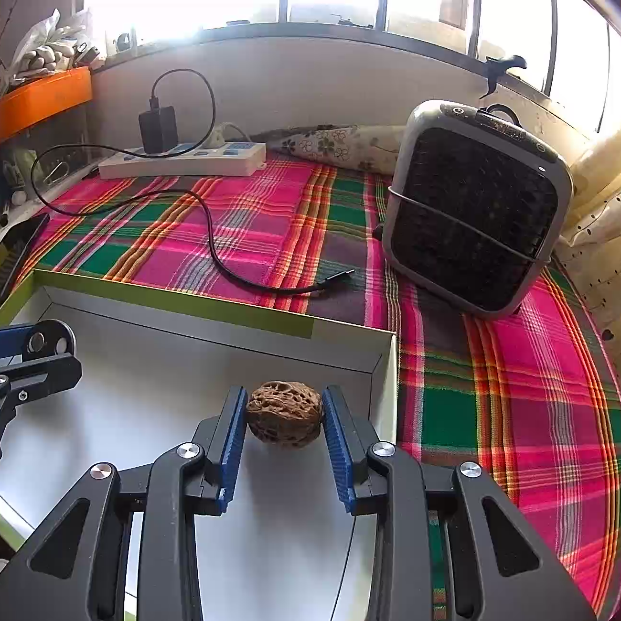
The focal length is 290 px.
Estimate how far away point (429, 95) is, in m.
0.280
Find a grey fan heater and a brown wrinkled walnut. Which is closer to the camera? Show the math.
Grey fan heater: pixel (472, 210), depth ≈ 13.7 cm
Brown wrinkled walnut: pixel (283, 420), depth ≈ 10.4 cm
Comparison: 10.4 < 13.7
Answer: brown wrinkled walnut
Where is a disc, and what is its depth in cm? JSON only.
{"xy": [52, 340], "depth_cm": 12.6}
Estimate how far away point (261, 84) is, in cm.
33.3
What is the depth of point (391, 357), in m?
0.119
